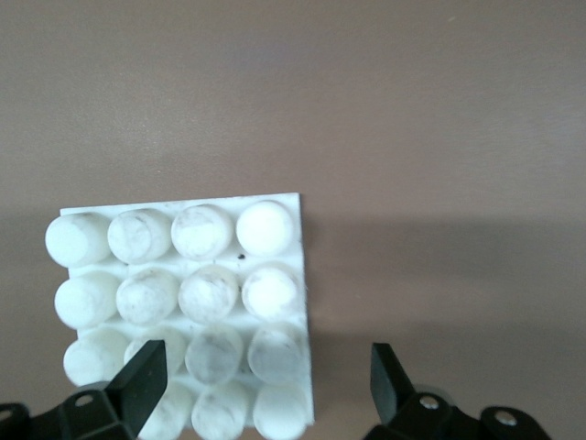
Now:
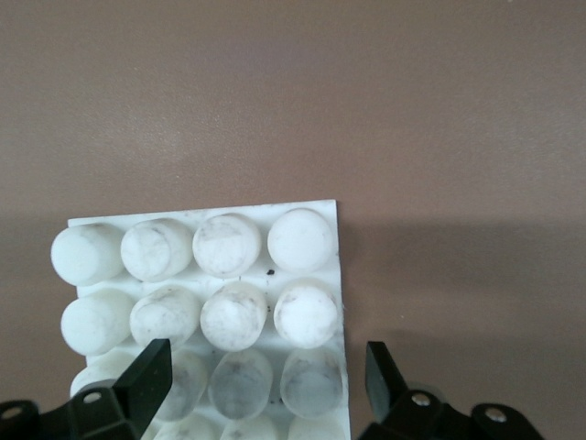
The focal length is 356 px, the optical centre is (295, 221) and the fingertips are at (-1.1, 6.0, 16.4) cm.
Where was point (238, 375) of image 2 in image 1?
[211, 345]
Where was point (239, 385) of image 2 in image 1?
[212, 354]
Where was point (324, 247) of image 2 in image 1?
[285, 234]
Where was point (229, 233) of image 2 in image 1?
[202, 221]
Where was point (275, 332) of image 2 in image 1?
[244, 308]
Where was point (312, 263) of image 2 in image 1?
[275, 248]
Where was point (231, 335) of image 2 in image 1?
[204, 310]
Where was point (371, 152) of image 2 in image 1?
[331, 151]
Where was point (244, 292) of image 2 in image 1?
[216, 273]
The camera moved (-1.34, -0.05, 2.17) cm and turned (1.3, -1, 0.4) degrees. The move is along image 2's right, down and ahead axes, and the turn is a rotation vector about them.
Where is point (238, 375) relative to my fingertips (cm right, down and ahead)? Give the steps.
In image 1: (211, 345)
Lens distortion: small
Corrected for the turn = (211, 345) rotated by (-1.3, 1, -0.4) degrees = (218, 354)
Parallax in y = 354 - 375 = -21 px
Pixels from centre = 354 - 221 = 133 px
Depth = (focal length · move down - pixels from centre · move ahead) / parallax = (356 · (-0.05) - 133 · 2.17) / (-21) = (-17.8 - 288.61) / (-21) = -306.41 / (-21) = 14.6 cm
Right of the camera = (x - centre x) · depth / focal length = (238 - 295) · 14.6 / 356 = -2.3 cm
Down from the camera = (y - centre y) · depth / focal length = (375 - 221) · 14.6 / 356 = 6.3 cm
From the fingertips = (right, down, depth) - fingertips = (-2.3, 6.3, 14.6) - (-1.1, 6.0, 16.4) = (-1.2, 0.3, -1.8) cm
Is that point where the fingertips would close? yes
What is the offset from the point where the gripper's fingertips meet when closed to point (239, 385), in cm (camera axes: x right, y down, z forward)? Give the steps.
In image 1: (212, 354)
Lens distortion: small
Corrected for the turn = (212, 354) rotated by (-1.3, 1, -0.4) degrees = (219, 363)
Parallax in y = 363 - 385 = -22 px
Pixels from centre = 363 - 221 = 142 px
Depth = (focal length · move down - pixels from centre · move ahead) / parallax = (356 · (-0.05) - 142 · 2.17) / (-22) = (-17.8 - 308.14) / (-22) = -325.94 / (-22) = 14.8 cm
Right of the camera = (x - centre x) · depth / focal length = (239 - 295) · 14.8 / 356 = -2.3 cm
Down from the camera = (y - centre y) · depth / focal length = (385 - 221) · 14.8 / 356 = 6.8 cm
From the fingertips = (right, down, depth) - fingertips = (-2.3, 6.8, 14.8) - (-1.1, 6.0, 16.4) = (-1.2, 0.8, -1.6) cm
Is that point where the fingertips would close? yes
